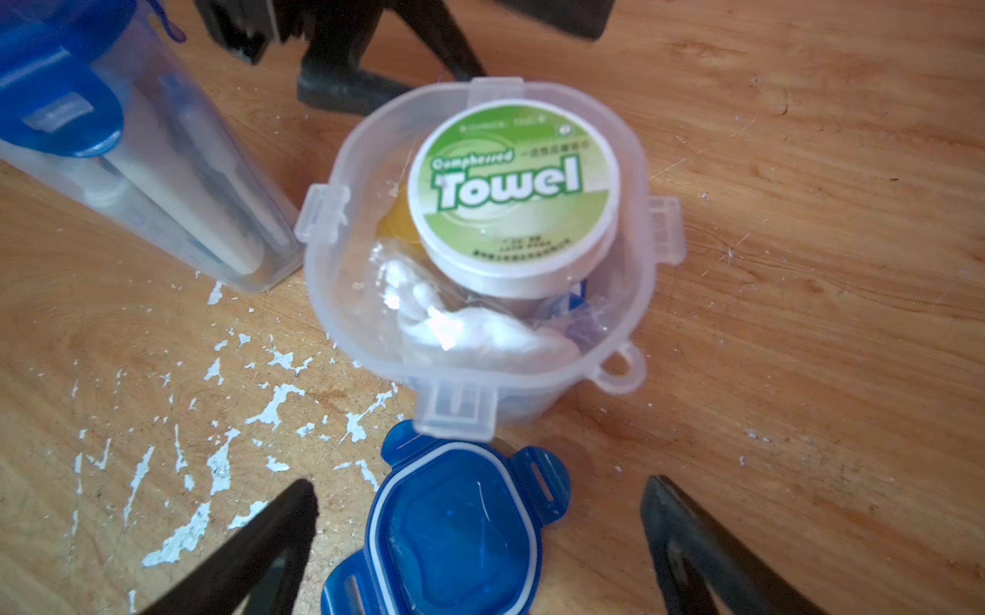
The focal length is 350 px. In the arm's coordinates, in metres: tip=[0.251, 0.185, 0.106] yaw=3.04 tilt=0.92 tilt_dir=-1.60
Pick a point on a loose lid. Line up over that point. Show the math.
Loose lid: pixel (453, 537)
Where the gripper would land: (498, 489)
Error right in the image: about -0.021 m
Error up in the image: about -0.018 m
Image right, in the arm's axes = (cos(yaw), sin(yaw)) = (cos(3.04), sin(3.04)) = (-0.995, 0.101)
Image up, in the arm's axes = (-sin(yaw), cos(yaw)) = (-0.101, -0.995)
Move = error right * image right + error up * image up = -0.021 * (-0.995, 0.101) + (-0.018) * (-0.101, -0.995) = (0.023, 0.016) m
Target = tip + move = (0.251, 0.185) + (0.023, 0.016) = (0.274, 0.201) m
Distance to move = sqrt(0.023^2 + 0.016^2) = 0.028 m
Lined up already (within 0.02 m)? 0.028 >= 0.02, so no
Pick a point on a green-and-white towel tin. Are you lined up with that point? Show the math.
Green-and-white towel tin: pixel (514, 196)
Where the gripper would land: (498, 489)
Error right in the image: about 0.011 m
Error up in the image: about 0.067 m
Image right, in the arm's axes = (cos(yaw), sin(yaw)) = (cos(3.04), sin(3.04)) = (-0.995, 0.101)
Image up, in the arm's axes = (-sin(yaw), cos(yaw)) = (-0.101, -0.995)
Move = error right * image right + error up * image up = 0.011 * (-0.995, 0.101) + 0.067 * (-0.101, -0.995) = (-0.018, -0.066) m
Target = tip + move = (0.251, 0.185) + (-0.018, -0.066) = (0.233, 0.119) m
Distance to move = sqrt((-0.018)^2 + (-0.066)^2) = 0.068 m
Lined up (within 0.02 m)? 0.068 >= 0.02, so no
